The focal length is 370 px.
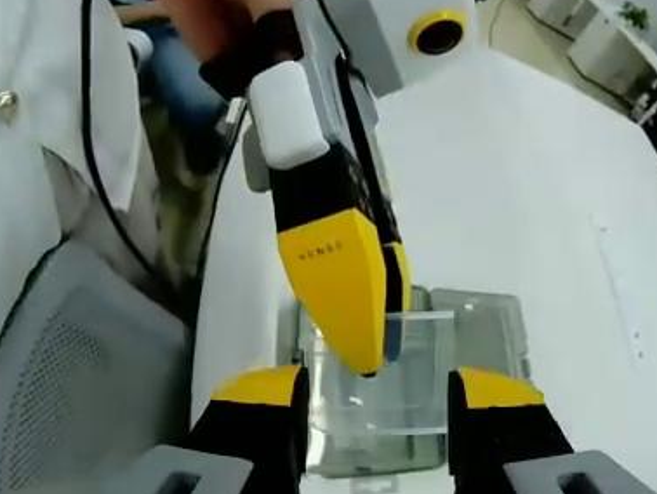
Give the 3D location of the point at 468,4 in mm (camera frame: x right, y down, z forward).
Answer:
(57, -102, 123)

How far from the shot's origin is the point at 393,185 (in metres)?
0.43

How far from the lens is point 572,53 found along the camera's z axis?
2.85 metres

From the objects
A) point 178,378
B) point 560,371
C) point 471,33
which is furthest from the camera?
point 560,371

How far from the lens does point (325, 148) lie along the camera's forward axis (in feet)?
0.34

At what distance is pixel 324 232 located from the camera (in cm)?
10.2

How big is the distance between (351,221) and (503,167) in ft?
1.62

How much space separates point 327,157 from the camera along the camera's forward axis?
0.337ft

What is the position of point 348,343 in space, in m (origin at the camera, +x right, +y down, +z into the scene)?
(0.006, 0.030, 0.112)

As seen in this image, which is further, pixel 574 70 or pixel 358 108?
pixel 574 70

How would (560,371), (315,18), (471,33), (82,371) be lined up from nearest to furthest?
1. (315,18)
2. (471,33)
3. (82,371)
4. (560,371)

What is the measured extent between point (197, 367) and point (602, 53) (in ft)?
13.33

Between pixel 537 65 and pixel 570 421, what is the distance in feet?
10.43

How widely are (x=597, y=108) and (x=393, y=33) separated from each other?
100.8cm

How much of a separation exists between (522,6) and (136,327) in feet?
16.88

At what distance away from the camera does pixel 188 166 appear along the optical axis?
3.502 feet

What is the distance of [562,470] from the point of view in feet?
0.17

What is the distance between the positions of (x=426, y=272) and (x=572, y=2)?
477.8 centimetres

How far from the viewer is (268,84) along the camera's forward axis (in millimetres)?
102

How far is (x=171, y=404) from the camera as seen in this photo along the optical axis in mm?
268

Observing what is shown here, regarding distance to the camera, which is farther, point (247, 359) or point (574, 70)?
point (574, 70)

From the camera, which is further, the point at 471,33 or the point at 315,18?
the point at 471,33

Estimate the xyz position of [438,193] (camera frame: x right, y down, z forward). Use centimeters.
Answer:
(13.8, -6.6, 44.3)
